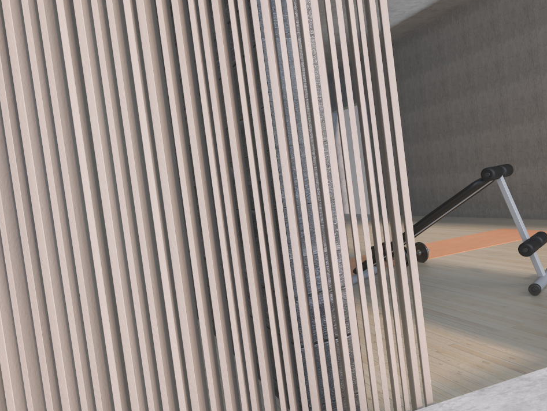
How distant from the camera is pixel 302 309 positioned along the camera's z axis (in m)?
1.11

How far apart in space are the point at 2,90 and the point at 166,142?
0.30m

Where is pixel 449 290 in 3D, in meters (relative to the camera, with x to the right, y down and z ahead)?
(1.12, 0.54, 3.26)

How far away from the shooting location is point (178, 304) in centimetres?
102

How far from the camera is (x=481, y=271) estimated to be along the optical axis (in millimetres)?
3656

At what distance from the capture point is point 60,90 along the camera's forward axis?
954 mm

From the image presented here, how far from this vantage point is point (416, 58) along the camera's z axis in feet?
25.0

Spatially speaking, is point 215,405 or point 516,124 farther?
point 516,124

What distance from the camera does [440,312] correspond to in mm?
2799

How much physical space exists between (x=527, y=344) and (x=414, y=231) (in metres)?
1.27

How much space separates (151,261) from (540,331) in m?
2.00

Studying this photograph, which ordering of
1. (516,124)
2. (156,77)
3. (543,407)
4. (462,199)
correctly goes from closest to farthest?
(156,77) → (543,407) → (462,199) → (516,124)

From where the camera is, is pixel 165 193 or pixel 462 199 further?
pixel 462 199

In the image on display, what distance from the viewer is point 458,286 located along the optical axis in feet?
10.9

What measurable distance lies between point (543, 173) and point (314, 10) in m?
5.53

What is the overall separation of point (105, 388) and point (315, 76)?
114 centimetres

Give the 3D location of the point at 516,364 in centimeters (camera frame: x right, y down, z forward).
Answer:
(95, 62, 200)

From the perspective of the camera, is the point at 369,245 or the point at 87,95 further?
the point at 369,245

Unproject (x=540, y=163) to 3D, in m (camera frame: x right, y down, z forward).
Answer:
(3.03, -0.48, 5.80)

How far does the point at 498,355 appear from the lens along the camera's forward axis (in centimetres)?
211

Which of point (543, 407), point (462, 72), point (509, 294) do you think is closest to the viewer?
point (543, 407)

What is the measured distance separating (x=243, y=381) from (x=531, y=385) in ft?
2.32

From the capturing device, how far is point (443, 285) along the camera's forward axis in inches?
134
